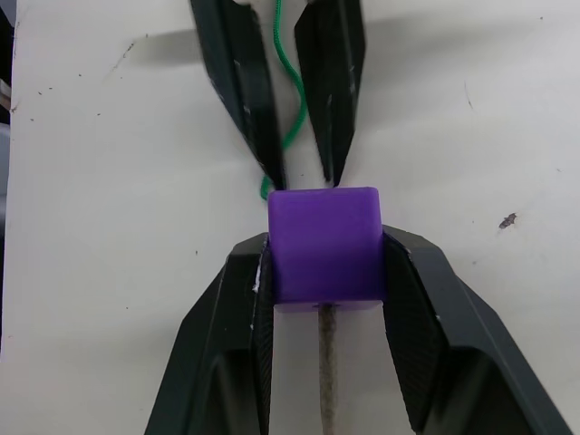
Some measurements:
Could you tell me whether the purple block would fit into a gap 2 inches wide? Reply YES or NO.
YES
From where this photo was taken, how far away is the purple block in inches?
3.3
